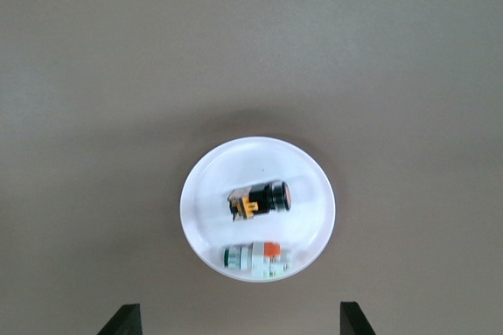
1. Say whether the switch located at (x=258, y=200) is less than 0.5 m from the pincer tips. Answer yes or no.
Yes.
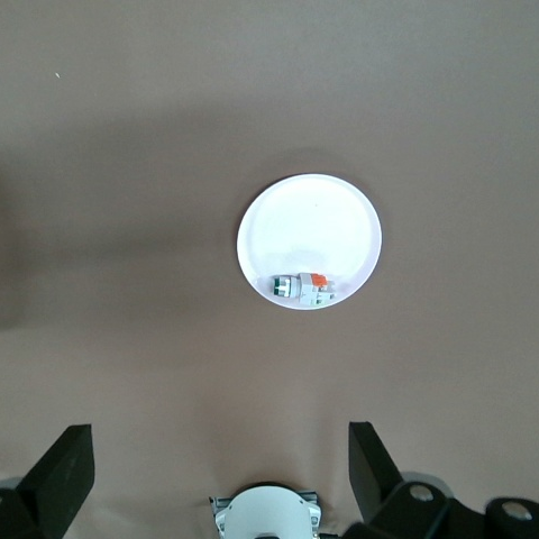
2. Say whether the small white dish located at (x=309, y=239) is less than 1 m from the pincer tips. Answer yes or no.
Yes.
